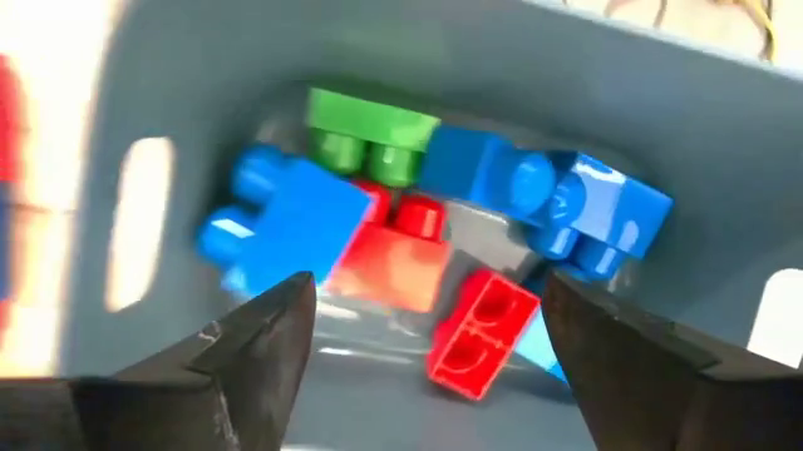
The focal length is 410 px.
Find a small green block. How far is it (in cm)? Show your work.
Location: (389, 125)
Opposite edges: (309, 106), (429, 135)
Span in pixels = sqrt((429 - 309)**2 + (135 - 106)**2) = 123 px
Real span ~ 6.0 cm
Distance = focal length * real span / span in pixels = 410 * 6.0 / 123 = 20.0 cm
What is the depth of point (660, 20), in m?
0.236
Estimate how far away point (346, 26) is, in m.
0.146
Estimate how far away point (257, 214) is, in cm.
18.0
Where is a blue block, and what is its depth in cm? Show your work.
Location: (289, 239)
Opposite edges: (242, 296), (315, 165)
Span in pixels = sqrt((315 - 242)**2 + (296 - 165)**2) = 150 px
Real span ~ 6.3 cm
Distance = focal length * real span / span in pixels = 410 * 6.3 / 150 = 17.2 cm
